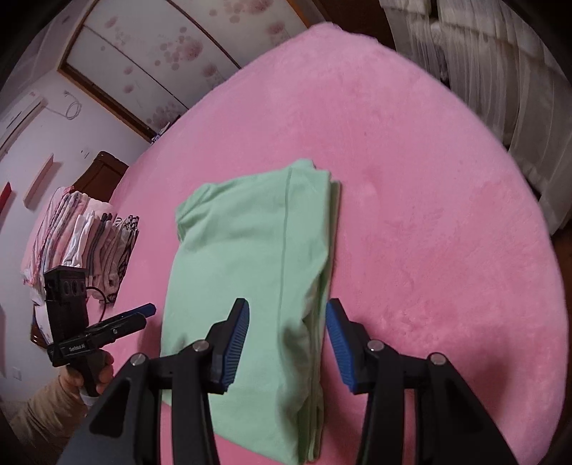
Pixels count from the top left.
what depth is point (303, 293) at 0.160 m.
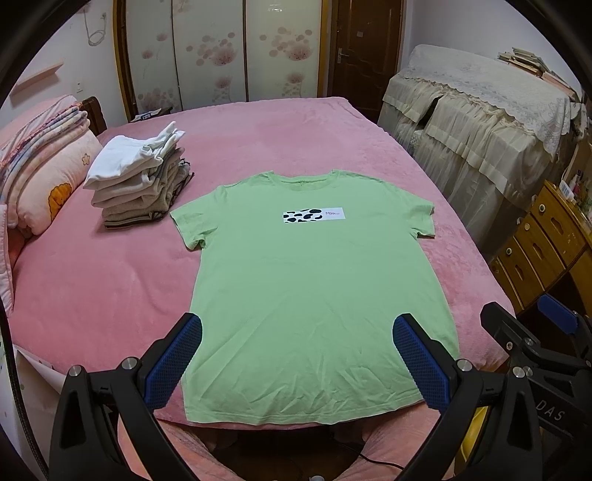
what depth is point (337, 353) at 0.318 m.
